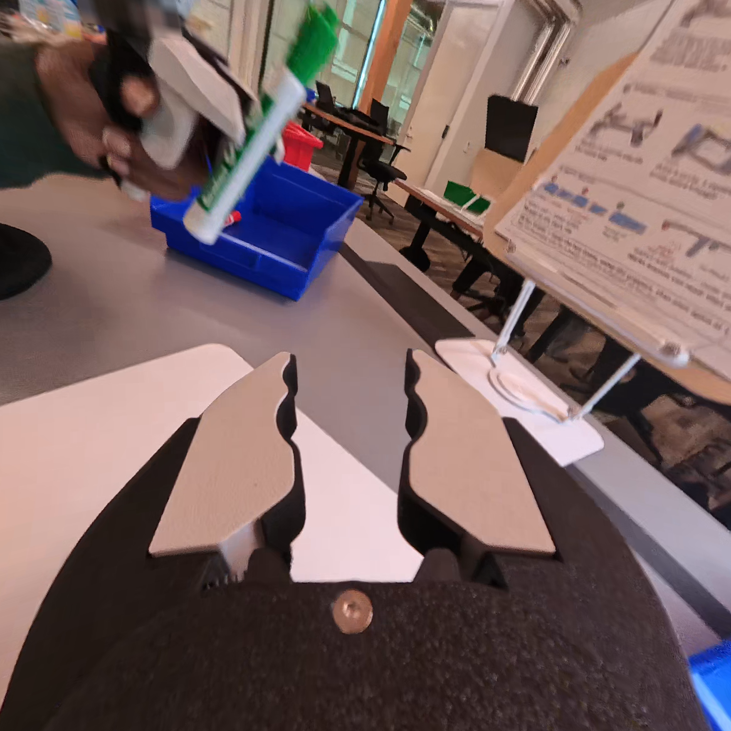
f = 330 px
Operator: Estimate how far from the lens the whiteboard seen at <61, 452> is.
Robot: 7.8 inches or so.
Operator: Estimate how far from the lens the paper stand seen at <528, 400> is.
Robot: 18.2 inches or so.
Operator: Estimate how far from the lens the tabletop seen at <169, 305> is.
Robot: 13.7 inches or so.
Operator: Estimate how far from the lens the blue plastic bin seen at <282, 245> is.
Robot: 22.9 inches or so.
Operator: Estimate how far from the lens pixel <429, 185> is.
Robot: 201.2 inches or so.
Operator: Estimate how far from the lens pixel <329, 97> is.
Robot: 124.9 inches or so.
